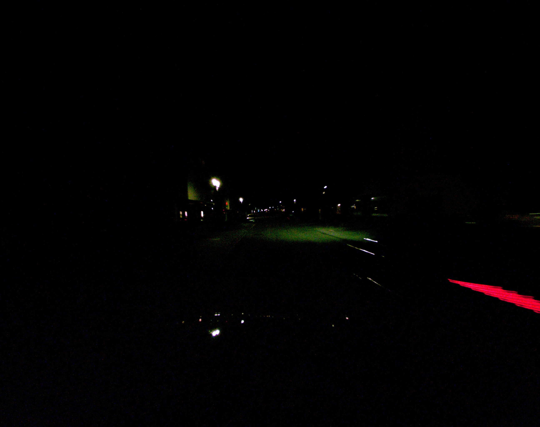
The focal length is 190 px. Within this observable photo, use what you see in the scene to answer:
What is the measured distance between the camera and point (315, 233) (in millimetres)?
14717

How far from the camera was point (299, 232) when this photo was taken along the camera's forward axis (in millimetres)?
15868

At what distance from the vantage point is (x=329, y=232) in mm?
14226

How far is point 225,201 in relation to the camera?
1326 inches

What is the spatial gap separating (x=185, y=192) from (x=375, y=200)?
2013 cm

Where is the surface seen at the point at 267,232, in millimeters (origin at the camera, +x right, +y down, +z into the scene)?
(-315, 1453, 16036)

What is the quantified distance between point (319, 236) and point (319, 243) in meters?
3.02

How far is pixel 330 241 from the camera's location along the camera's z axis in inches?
420

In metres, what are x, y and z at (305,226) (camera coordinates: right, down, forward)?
(3.84, 1.17, 21.29)

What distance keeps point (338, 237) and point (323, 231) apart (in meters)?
3.39

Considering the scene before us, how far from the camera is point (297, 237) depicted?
12.6 meters

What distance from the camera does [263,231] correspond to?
16223 mm

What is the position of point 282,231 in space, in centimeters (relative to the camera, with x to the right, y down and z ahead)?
(104, 141, 1671)

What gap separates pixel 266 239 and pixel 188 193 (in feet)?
31.9

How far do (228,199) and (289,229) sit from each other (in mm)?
21162

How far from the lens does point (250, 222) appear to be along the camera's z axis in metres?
32.8

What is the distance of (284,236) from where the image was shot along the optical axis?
13454 mm
